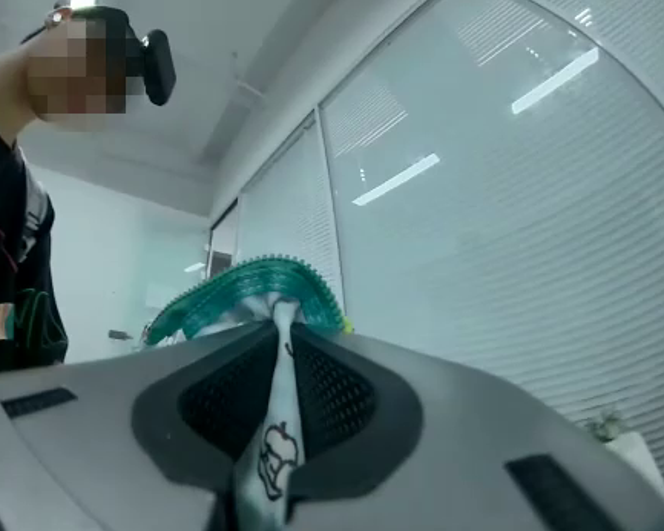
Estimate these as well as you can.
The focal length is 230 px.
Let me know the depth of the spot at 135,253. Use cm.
191.9 cm.
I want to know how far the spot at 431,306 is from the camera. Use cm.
66.5 cm.
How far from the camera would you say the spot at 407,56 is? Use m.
0.761 m.
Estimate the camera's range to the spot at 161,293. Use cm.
204.2 cm.
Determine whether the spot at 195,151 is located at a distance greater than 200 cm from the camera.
Yep.
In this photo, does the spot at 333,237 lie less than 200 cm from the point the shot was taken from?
Yep.
